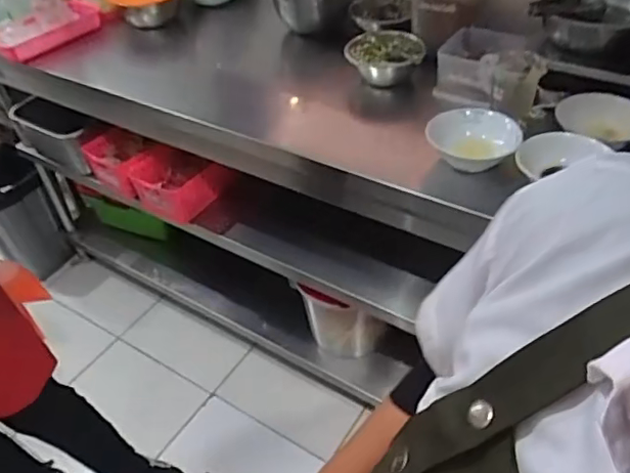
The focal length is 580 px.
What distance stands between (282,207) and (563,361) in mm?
1204

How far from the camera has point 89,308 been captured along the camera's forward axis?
1941 mm

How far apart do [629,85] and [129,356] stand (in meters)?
1.453

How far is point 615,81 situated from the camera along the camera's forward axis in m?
1.021

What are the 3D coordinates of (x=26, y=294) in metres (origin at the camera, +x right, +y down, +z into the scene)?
(-0.568, 0.114, 1.148)

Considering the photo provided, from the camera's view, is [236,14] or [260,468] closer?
[260,468]

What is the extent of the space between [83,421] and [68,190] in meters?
1.099

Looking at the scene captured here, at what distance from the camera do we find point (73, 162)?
5.460ft

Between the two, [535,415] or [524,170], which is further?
[524,170]

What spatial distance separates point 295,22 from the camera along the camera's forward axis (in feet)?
4.554

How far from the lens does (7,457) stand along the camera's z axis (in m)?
1.334

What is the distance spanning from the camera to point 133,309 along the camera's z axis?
1.938 metres

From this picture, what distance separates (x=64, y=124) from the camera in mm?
1564

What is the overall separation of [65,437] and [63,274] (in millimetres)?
886

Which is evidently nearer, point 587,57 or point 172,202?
point 587,57

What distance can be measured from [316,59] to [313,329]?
658 mm

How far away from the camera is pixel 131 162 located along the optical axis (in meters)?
1.479

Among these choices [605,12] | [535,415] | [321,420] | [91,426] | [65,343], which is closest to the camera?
[535,415]

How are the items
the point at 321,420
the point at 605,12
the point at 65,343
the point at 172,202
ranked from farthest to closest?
the point at 65,343 → the point at 321,420 → the point at 172,202 → the point at 605,12

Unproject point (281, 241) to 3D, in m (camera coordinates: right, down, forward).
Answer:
(-0.077, 0.011, 1.356)

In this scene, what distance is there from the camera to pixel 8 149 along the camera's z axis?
82.38 inches

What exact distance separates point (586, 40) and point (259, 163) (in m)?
0.639

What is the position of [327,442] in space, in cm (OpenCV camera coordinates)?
(3.3, 53.8, 152.5)
